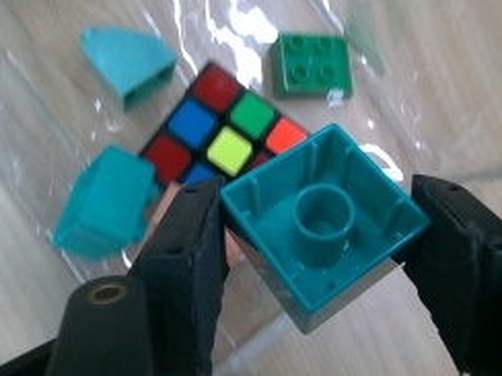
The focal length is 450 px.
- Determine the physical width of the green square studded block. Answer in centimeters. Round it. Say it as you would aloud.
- four centimetres
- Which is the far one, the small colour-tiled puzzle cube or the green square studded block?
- the green square studded block
